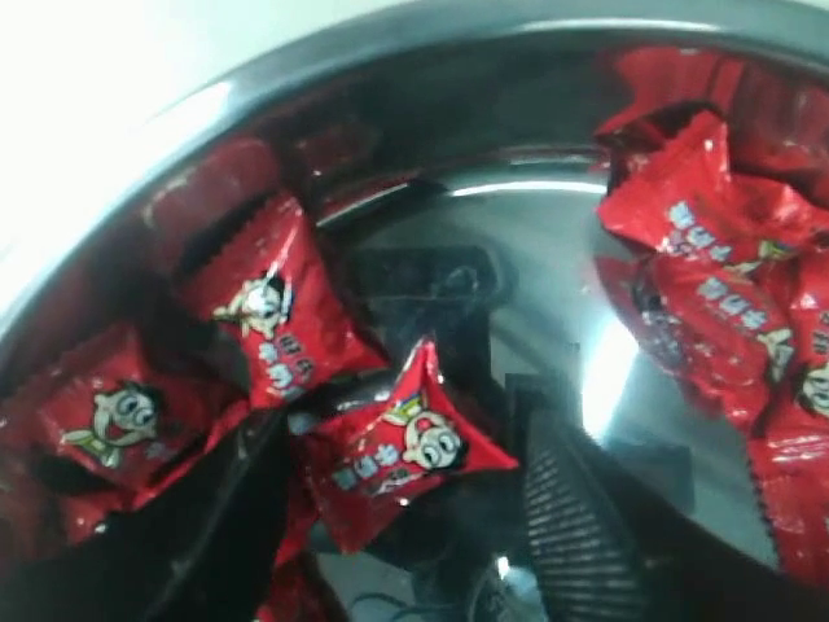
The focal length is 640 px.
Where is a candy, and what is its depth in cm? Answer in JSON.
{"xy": [266, 288], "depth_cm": 11.4}
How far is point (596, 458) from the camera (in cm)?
9.8
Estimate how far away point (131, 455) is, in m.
0.11
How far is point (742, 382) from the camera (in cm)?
11.2
